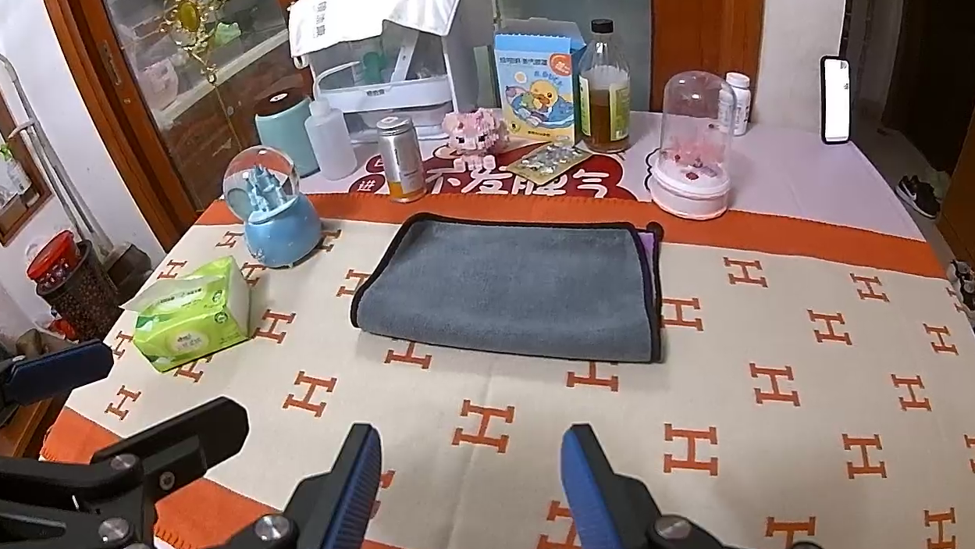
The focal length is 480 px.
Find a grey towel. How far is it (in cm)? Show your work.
Location: (522, 290)
Edge pixels: (366, 281), (660, 294)
Span in pixels = sqrt((660 - 366)^2 + (294 - 281)^2) = 294 px
Real span ≈ 30.4 cm
Depth = focal length * real span / span in pixels = 480 * 30.4 / 294 = 49.6 cm
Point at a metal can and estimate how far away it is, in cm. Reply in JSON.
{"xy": [396, 134], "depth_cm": 57.5}
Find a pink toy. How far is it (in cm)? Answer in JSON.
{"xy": [475, 134], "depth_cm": 64.2}
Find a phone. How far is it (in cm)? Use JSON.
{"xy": [834, 71], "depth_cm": 56.5}
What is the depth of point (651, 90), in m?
0.761
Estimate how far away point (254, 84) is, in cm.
98.1
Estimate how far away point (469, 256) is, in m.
0.527
